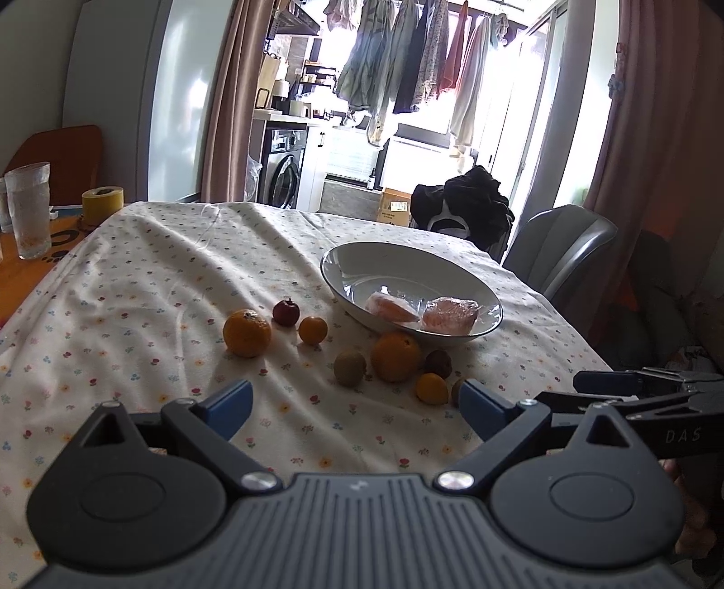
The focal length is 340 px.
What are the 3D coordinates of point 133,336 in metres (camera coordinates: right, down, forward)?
(-0.192, 0.030, 0.243)

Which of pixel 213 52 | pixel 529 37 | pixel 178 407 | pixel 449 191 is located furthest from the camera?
pixel 529 37

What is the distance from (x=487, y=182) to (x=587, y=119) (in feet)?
1.813

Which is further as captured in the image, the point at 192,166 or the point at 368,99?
the point at 368,99

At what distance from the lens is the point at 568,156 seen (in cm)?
111.3

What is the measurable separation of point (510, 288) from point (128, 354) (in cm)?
52.8

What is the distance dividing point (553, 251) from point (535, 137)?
0.767m

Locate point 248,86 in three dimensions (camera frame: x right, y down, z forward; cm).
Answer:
(-44.0, -87.7, 111.3)

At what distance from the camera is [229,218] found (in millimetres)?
534

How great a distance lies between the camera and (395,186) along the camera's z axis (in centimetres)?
282.5

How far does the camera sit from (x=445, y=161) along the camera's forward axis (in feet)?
7.080

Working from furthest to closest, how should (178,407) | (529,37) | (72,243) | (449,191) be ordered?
1. (529,37)
2. (449,191)
3. (72,243)
4. (178,407)

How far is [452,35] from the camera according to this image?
1.665 metres

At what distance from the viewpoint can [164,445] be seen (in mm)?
81

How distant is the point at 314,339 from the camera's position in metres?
0.288

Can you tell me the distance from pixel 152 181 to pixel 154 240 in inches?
26.80

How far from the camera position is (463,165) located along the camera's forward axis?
2057 millimetres

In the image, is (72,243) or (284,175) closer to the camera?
(72,243)

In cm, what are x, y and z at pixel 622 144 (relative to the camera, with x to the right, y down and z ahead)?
(97.8, -57.8, 84.1)

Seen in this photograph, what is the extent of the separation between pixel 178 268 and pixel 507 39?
2.565 metres

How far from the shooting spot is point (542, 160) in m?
1.197

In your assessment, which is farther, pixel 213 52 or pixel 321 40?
pixel 321 40

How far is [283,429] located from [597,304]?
1437 millimetres
